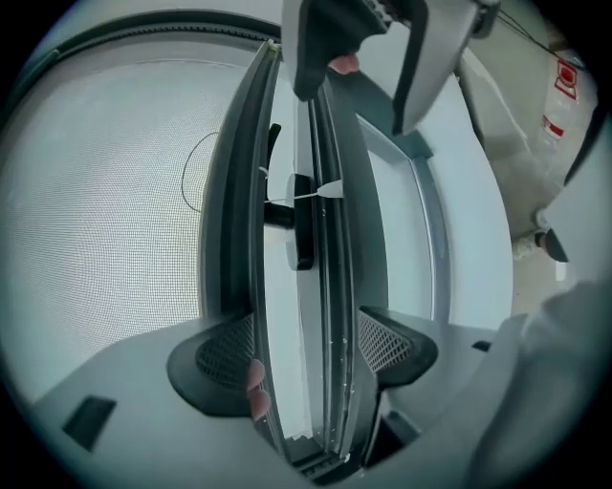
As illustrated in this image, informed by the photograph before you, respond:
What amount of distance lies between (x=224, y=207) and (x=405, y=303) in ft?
1.890

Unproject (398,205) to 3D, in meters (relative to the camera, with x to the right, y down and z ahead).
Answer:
(0.361, -0.144, 0.507)

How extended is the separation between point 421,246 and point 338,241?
611 millimetres

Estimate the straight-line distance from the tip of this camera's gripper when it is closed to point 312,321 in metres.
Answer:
0.062

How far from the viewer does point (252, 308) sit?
0.275 ft

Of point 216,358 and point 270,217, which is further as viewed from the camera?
point 270,217

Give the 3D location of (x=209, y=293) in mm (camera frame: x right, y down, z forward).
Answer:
(-57, 30, 73)

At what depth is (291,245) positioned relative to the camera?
6.29 inches

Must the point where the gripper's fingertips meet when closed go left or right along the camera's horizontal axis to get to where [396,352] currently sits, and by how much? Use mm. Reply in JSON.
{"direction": "right", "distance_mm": 31}

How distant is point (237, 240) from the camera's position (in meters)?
0.088

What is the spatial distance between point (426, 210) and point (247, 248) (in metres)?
0.815

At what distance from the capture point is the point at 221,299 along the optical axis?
0.076 m

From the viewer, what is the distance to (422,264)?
52.2 centimetres

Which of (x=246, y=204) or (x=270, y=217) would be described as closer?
(x=246, y=204)

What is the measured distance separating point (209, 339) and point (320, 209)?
0.146 metres

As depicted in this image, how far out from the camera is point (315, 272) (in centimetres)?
15.7

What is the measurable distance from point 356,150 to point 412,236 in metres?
0.501

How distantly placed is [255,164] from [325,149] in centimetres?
11.3

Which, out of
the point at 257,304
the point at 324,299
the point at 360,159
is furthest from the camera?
the point at 360,159

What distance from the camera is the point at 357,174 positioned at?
0.586 feet

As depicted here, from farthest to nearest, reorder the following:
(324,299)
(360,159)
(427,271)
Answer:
(427,271) > (360,159) > (324,299)

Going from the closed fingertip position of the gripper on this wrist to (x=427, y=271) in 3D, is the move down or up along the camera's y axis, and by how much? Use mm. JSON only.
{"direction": "down", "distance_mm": 82}

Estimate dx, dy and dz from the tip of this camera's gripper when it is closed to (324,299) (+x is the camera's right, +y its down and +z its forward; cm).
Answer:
(1.1, 0.7, 3.5)

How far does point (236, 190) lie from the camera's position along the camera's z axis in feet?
0.300

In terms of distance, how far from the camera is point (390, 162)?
21.42 inches

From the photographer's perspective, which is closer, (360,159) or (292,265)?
(292,265)

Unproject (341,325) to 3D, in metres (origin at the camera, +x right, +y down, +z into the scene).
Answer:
(0.037, 0.087, 0.137)
